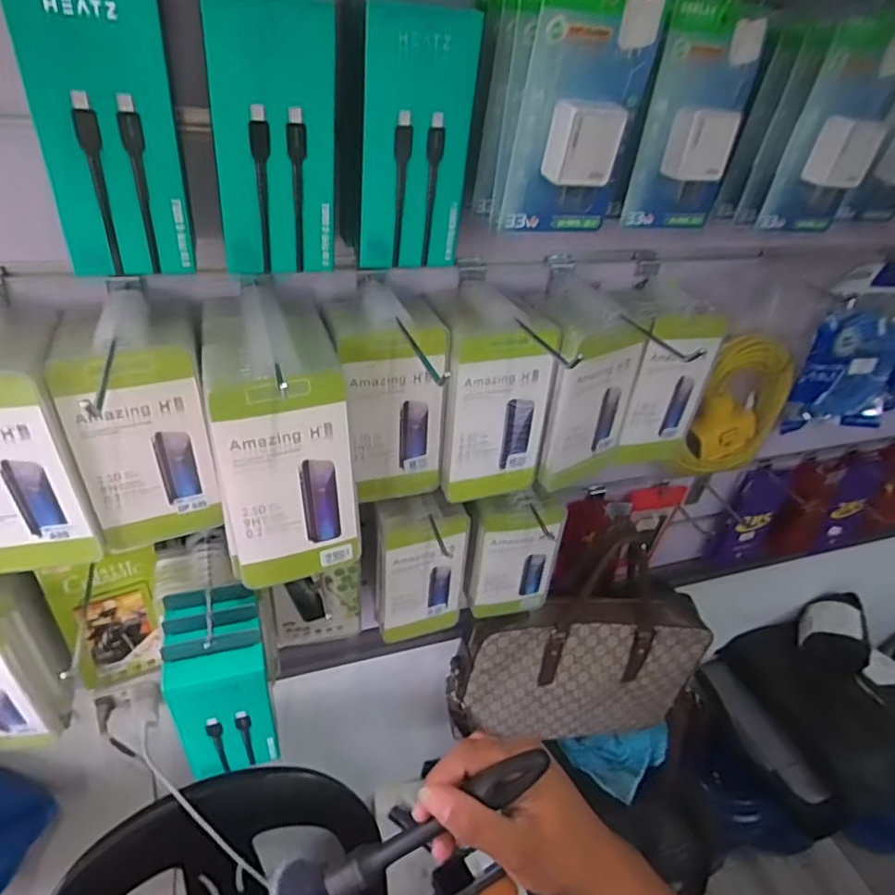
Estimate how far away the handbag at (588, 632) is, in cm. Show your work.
Edges: (459, 736), (670, 588)
Physical size ≈ 37.1 cm
Apparent size = √((670 − 459)² + (736 − 588)²) = 258 px
Focal length ≈ 600 px
Distance = focal length × physical size ÷ apparent size = 600 × 37.1 ÷ 258 = 86.3 cm
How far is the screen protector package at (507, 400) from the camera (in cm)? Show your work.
Edges: (502, 329), (488, 497)
Physical size ≈ 14.9 cm
Apparent size = √((502 − 488)² + (497 − 329)²) = 169 px
Distance = focal length × physical size ÷ apparent size = 600 × 14.9 ÷ 169 = 52.9 cm
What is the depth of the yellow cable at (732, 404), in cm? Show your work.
Edges: (770, 337), (707, 475)
Physical size ≈ 18.6 cm
Apparent size = √((770 − 707)² + (475 − 337)²) = 152 px
Distance = focal length × physical size ÷ apparent size = 600 × 18.6 ÷ 152 = 73.4 cm
